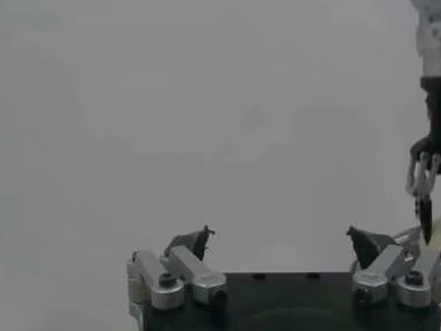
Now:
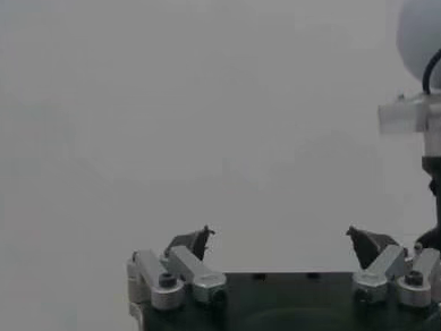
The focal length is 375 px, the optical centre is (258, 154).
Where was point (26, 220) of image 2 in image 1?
[17, 177]
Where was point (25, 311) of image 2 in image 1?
[19, 265]
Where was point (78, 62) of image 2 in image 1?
[65, 18]
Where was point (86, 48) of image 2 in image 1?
[73, 3]
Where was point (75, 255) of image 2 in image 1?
[67, 212]
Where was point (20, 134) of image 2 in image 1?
[8, 91]
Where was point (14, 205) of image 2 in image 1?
[4, 163]
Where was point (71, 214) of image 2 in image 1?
[63, 172]
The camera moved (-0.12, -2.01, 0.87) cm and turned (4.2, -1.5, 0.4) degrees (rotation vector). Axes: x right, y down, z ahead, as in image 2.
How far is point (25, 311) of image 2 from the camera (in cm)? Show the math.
Same point in image 1: (19, 265)
Lens distortion: small
Corrected for the turn = (19, 265) rotated by (-4.2, 1.5, -0.4) degrees = (28, 295)
Shift in y = 295 − 311 = -16 px
Pixels from centre = 295 − 154 = 141 px
Depth = (focal length × move down − pixels from centre × move ahead) ÷ shift = (375 × (-2.01) − 141 × 0.87) ÷ (-16) = (-753.75 − 122.67) ÷ (-16) = -876.42 ÷ (-16) = 54.8 cm
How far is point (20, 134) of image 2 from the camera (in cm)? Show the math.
Same point in image 1: (8, 91)
Lens distortion: small
Corrected for the turn = (8, 91) rotated by (-4.2, 1.5, -0.4) degrees = (24, 121)
Shift in y = 121 − 134 = -13 px
Pixels from centre = 121 − 154 = -33 px
Depth = (focal length × move down − pixels from centre × move ahead) ÷ shift = (375 × (-2.01) − (-33) × 0.87) ÷ (-13) = (-753.75 − (-28.71)) ÷ (-13) = -725.04 ÷ (-13) = 55.8 cm
